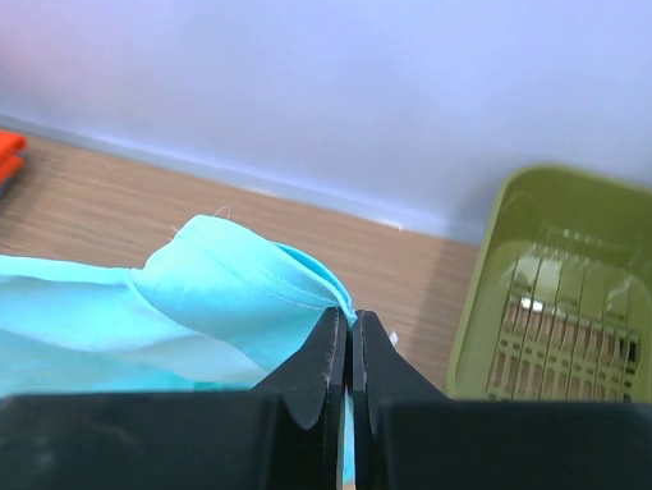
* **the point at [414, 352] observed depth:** 65.0 centimeters
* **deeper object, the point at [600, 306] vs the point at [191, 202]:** the point at [191, 202]
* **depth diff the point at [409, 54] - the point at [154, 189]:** -24.3 centimeters
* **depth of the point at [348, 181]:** 78.3 centimeters
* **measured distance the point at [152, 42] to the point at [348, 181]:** 33.1 centimeters
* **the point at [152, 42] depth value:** 69.4 centimeters
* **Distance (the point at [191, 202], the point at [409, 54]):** 41.3 centimeters
